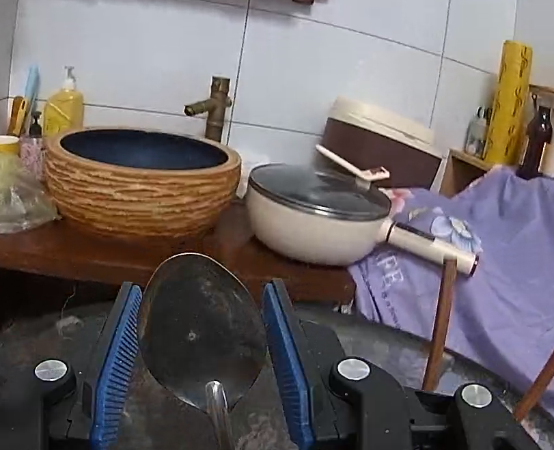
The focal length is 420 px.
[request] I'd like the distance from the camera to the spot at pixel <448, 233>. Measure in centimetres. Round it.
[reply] 75
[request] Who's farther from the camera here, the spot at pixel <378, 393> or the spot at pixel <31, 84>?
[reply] spot at pixel <31, 84>
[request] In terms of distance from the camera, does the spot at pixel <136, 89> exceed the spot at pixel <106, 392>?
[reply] Yes.
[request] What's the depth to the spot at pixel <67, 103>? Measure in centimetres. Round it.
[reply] 86
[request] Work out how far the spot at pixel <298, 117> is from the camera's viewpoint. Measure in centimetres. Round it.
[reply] 109
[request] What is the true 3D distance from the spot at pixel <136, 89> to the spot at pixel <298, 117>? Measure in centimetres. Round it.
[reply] 43
